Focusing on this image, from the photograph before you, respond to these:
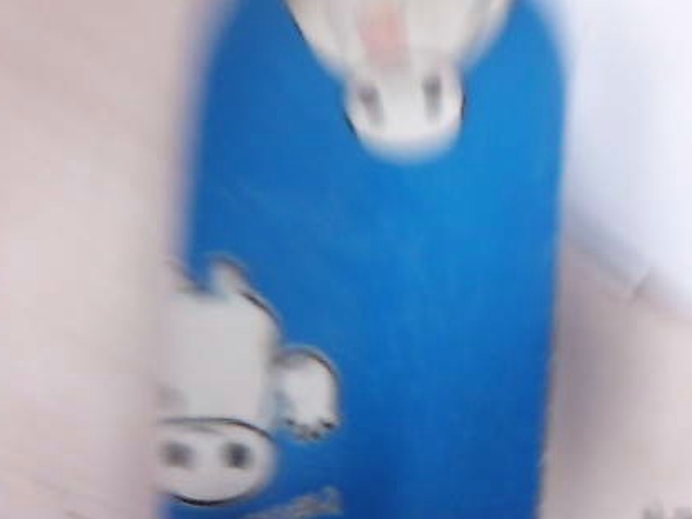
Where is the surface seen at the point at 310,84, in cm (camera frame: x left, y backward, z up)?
(0.5, -11.3, 2.6)

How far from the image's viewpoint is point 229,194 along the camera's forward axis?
0.387 ft

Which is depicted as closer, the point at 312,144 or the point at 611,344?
the point at 312,144

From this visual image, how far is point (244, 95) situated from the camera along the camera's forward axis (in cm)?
11.7

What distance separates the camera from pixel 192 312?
12.2 cm

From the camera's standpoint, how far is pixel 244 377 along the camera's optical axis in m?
0.120

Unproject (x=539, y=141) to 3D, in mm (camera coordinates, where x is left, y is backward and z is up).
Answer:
(-29, -112, 18)

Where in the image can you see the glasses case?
(377, 352)

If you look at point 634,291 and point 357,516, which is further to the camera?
point 634,291

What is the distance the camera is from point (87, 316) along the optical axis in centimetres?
15.7

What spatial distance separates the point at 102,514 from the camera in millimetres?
160

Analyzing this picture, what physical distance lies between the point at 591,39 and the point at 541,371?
0.063 meters

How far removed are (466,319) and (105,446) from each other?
85 mm

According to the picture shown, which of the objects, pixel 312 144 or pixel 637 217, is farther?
pixel 637 217

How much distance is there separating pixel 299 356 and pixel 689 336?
76 mm

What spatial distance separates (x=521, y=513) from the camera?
0.119 meters

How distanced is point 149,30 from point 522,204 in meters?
0.081

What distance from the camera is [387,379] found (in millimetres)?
115
